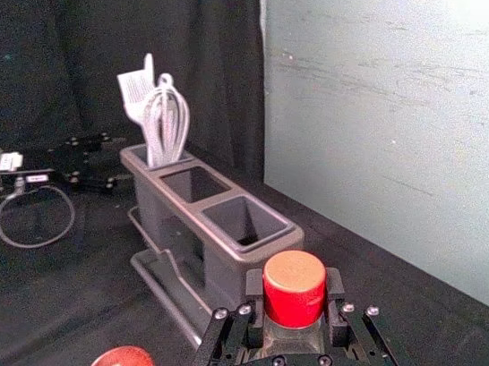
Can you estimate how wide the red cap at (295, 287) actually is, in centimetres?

About 2.4 centimetres

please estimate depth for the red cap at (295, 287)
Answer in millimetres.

About 129 millimetres

